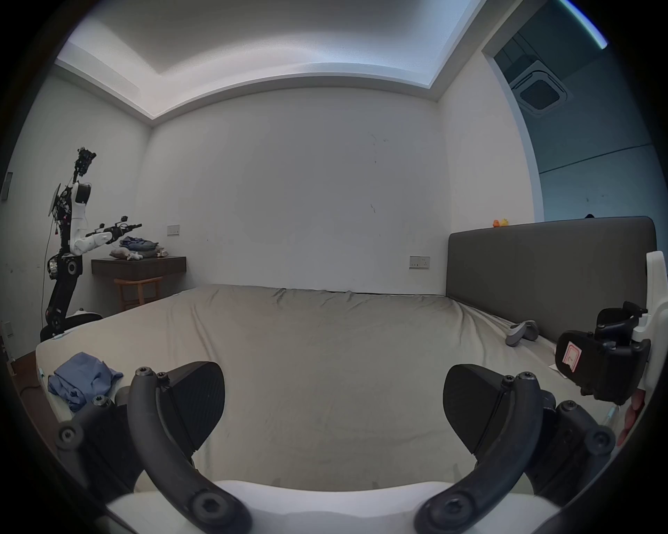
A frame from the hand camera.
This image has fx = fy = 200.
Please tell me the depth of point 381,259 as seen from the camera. about 145.8 cm
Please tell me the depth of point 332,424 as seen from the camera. about 30.1 cm
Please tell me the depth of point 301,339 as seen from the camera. about 67.5 cm
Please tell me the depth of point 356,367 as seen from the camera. about 51.1 cm
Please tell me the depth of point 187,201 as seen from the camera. about 140.6 cm
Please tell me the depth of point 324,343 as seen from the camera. about 65.8 cm
